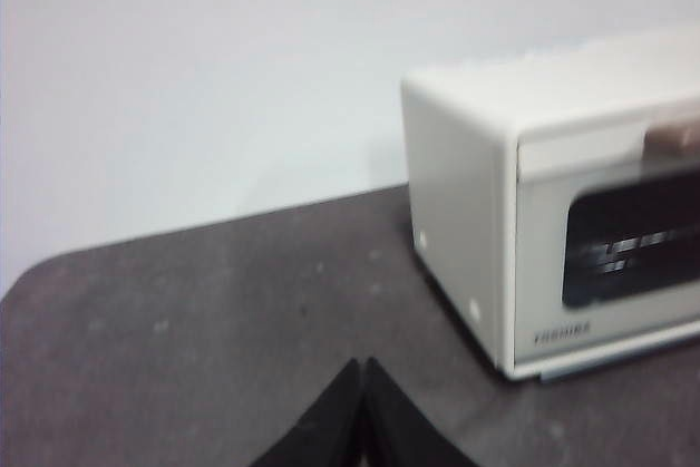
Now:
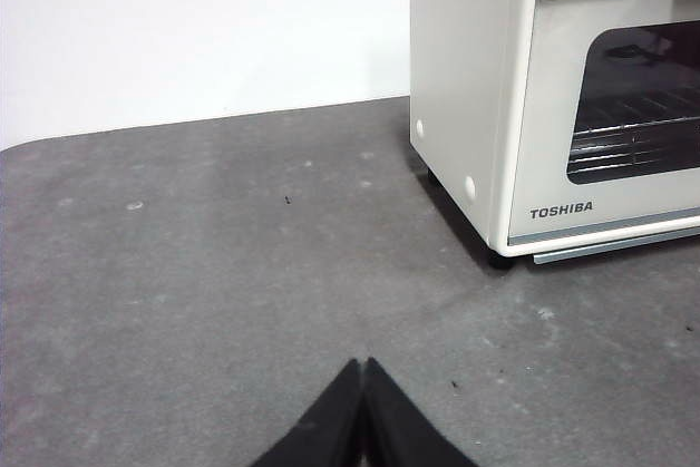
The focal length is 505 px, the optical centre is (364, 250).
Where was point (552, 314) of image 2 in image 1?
[562, 432]
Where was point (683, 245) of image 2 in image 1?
[681, 346]
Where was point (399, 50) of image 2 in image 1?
[397, 145]
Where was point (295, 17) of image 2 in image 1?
[299, 125]
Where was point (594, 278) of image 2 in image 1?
[599, 388]
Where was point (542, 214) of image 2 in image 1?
[544, 338]
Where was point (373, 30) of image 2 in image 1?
[372, 130]
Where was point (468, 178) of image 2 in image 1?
[473, 301]
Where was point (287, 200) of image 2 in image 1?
[303, 310]
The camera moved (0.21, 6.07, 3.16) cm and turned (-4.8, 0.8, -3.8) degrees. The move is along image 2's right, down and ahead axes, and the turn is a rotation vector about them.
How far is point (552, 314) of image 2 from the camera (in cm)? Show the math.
Same point in image 1: (562, 432)
Lens distortion: small
Without the rotation = (562, 432) rotated by (4.8, -0.8, 3.8) degrees = (538, 397)
Parallax in y = 397 - 314 = 83 px
Pixels from centre = 397 - 250 = 147 px
Depth = (focal length × move down - pixels from centre × move ahead) / parallax = (505 × 6.07 - 147 × 3.16) / 83 = (3065.35 - 464.52) / 83 = 2600.83 / 83 = 31.3 cm
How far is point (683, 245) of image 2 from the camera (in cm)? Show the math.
Same point in image 1: (681, 346)
Lens distortion: small
Without the rotation = (681, 346) rotated by (4.8, -0.8, 3.8) degrees = (661, 322)
Parallax in y = 322 - 245 = 77 px
Pixels from centre = 322 - 250 = 72 px
Depth = (focal length × move down - pixels from centre × move ahead) / parallax = (505 × 6.07 - 72 × 3.16) / 77 = (3065.35 - 227.52) / 77 = 2837.83 / 77 = 36.9 cm
